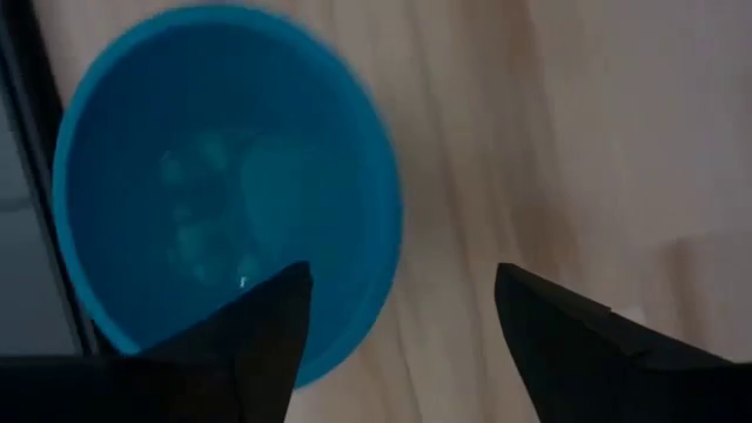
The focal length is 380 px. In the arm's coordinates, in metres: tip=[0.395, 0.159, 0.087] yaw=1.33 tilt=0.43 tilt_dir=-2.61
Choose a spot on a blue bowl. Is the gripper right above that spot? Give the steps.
Blue bowl: pixel (226, 175)
Spot straight below the gripper: (451, 247)
Gap right in the image ≈ -0.113 m
Gap up in the image ≈ 0.036 m
Image right, in the arm's axes = (cos(yaw), sin(yaw)) = (cos(1.33), sin(1.33)) = (0.238, 0.971)
Image up, in the arm's axes = (-sin(yaw), cos(yaw)) = (-0.971, 0.238)
Move = gap right * image right + gap up * image up = -0.113 * (0.238, 0.971) + 0.036 * (-0.971, 0.238) = (-0.062, -0.101) m
Target = tip + move = (0.395, 0.159) + (-0.062, -0.101) = (0.333, 0.058) m
Length of the move = sqrt((-0.062)^2 + (-0.101)^2) = 0.119 m
Lined up (within 0.02 m)? 0.119 >= 0.02, so no
